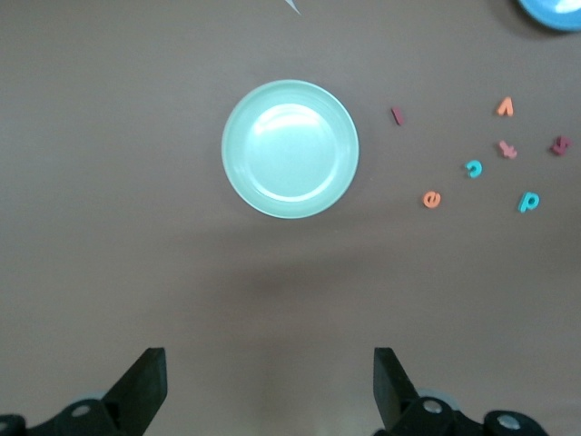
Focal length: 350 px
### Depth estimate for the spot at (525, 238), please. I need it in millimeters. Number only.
568

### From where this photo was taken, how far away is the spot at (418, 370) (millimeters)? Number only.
612

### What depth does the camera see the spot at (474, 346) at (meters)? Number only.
0.605

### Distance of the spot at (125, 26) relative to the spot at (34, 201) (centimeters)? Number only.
29.9

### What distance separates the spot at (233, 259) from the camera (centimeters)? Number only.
56.6

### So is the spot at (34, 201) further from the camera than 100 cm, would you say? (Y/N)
N

